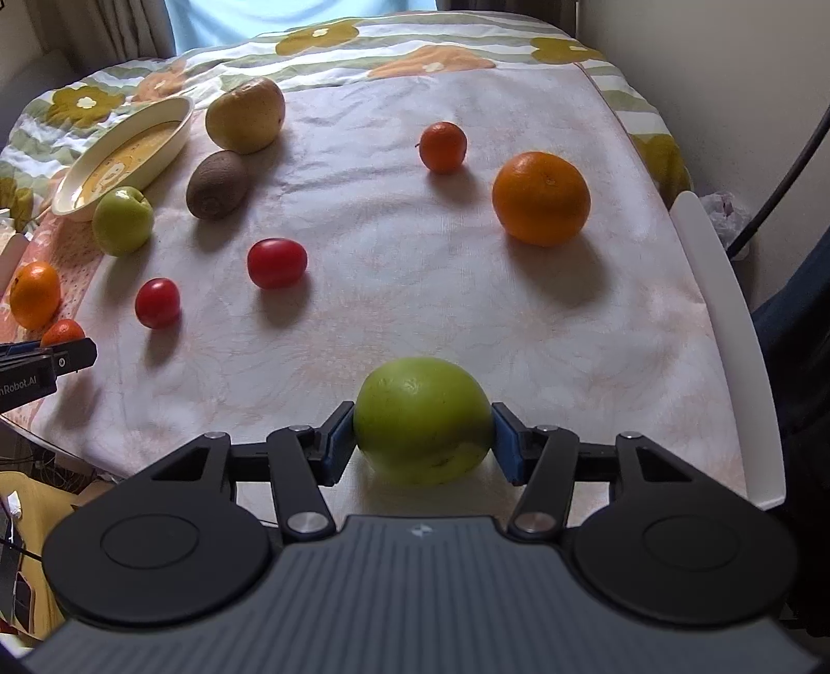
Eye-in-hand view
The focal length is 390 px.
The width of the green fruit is 4.6 centimetres.
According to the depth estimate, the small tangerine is 24.8 centimetres from the camera.
